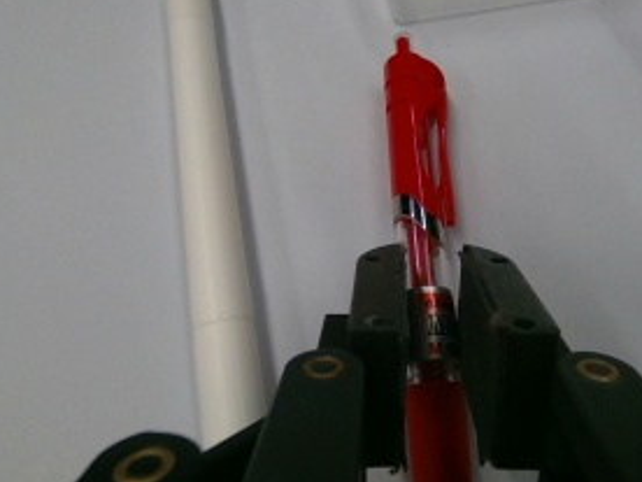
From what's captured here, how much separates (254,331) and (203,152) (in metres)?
0.05

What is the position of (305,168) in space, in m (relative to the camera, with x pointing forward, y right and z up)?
(0.136, -0.004, 0.019)

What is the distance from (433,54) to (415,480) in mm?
116

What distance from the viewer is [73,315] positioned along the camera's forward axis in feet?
0.42

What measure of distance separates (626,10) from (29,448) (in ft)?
0.64

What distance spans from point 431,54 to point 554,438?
4.56 inches

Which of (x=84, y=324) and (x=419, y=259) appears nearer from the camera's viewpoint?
(x=419, y=259)

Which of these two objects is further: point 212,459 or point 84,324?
point 84,324

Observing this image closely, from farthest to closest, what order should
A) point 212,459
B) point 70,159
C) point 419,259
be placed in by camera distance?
point 70,159, point 419,259, point 212,459

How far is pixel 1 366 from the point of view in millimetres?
124

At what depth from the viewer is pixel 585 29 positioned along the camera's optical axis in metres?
0.14

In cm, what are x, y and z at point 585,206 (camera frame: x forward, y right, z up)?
(11.9, 6.6, 0.9)

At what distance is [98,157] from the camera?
0.15 meters

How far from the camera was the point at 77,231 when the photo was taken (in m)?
0.14

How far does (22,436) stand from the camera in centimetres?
11.7

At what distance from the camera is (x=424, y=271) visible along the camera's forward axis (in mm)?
93

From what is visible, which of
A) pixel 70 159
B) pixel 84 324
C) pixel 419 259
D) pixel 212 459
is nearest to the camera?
pixel 212 459

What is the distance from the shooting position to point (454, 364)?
0.09 metres

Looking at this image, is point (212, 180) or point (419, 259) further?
point (212, 180)

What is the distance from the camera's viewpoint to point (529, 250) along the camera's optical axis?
11.7 centimetres

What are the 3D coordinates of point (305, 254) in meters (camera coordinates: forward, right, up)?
(0.125, -0.003, -0.003)

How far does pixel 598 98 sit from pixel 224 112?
0.10 metres

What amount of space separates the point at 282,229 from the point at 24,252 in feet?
0.22
